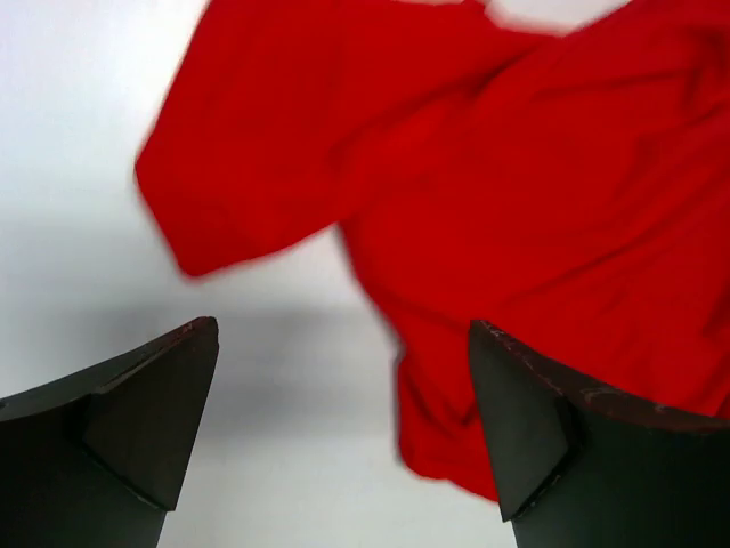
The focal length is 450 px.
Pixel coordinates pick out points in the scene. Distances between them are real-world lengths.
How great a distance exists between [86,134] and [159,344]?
139mm

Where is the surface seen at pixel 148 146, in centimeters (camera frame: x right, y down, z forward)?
(-9.6, -6.1, 20.6)

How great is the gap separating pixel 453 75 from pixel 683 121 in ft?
0.556

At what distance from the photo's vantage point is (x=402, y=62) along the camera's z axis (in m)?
0.226

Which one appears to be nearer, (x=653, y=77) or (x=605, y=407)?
(x=605, y=407)

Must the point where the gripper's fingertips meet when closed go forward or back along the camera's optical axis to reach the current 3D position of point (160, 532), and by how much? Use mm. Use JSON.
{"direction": "back", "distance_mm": 41}

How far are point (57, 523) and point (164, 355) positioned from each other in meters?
0.043

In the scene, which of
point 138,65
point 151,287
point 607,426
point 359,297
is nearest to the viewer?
point 607,426

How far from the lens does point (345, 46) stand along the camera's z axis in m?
0.218

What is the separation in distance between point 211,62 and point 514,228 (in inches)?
7.36

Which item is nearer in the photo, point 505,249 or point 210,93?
point 210,93

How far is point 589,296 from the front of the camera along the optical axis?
0.959 feet

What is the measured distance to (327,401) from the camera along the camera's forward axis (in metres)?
0.263

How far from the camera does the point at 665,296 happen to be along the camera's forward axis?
1.035 feet

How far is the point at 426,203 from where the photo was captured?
9.80 inches

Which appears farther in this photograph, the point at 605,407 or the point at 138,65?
the point at 138,65

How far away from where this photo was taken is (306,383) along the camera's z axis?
0.257 metres

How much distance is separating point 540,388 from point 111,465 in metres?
0.086

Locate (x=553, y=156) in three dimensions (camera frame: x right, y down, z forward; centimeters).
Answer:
(11.8, -7.2, 26.5)

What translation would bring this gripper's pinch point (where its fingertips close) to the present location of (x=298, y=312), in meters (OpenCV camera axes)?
(-0.027, 0.002, 0.097)

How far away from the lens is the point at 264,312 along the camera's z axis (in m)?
0.241

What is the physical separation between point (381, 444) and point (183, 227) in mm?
174

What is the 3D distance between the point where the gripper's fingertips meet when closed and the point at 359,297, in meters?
0.106

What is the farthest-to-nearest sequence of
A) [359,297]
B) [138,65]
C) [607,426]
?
1. [359,297]
2. [138,65]
3. [607,426]

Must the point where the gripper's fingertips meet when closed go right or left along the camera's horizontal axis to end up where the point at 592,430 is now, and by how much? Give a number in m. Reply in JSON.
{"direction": "right", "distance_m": 0.042}

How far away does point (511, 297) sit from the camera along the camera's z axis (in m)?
0.273

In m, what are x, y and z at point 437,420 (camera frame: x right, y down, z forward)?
(0.050, 0.088, 0.278)
